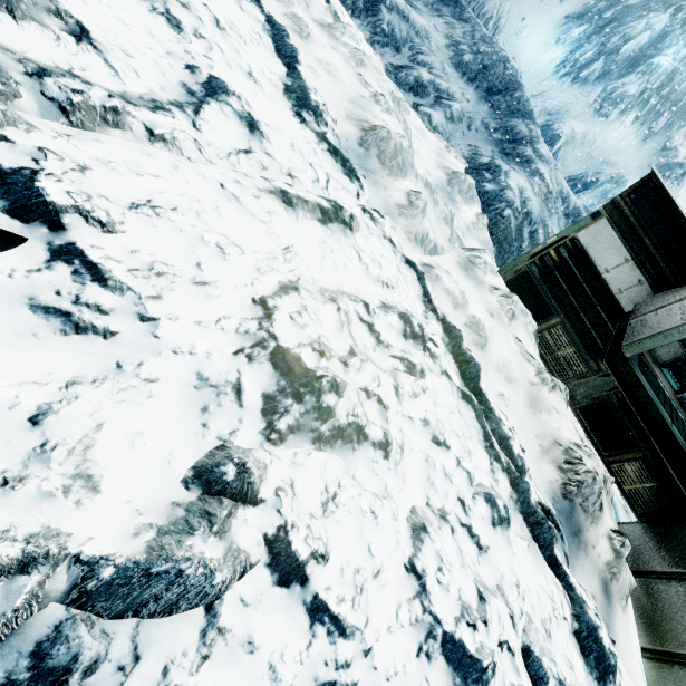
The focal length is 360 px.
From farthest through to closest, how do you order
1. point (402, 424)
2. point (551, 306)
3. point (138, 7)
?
point (551, 306) → point (138, 7) → point (402, 424)

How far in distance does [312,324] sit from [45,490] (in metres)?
2.02

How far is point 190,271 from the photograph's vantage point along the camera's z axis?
2.45 m

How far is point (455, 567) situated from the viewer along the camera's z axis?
2966 mm

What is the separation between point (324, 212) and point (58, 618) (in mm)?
4306

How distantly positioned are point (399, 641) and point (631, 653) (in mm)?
5956

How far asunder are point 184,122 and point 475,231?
930 cm

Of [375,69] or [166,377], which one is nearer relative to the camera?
[166,377]

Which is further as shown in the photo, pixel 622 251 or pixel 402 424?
pixel 622 251

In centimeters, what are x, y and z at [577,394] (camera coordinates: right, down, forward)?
(580, 126, 876)

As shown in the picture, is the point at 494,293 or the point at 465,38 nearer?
the point at 494,293

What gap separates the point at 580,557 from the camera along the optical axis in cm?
562

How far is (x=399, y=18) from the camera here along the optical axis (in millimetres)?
13251

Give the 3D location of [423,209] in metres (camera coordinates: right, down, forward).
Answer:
(1.57, -2.62, 6.94)

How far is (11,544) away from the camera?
4.04 feet

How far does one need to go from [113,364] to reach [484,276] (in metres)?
8.17

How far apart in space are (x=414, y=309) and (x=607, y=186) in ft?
79.8

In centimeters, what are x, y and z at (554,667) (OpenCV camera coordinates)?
(201, 308, 337)

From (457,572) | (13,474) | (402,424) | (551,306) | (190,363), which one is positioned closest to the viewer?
(13,474)

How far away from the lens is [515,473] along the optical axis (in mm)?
5015

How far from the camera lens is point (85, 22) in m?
2.93

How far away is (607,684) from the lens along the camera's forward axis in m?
4.25

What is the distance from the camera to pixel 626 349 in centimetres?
497
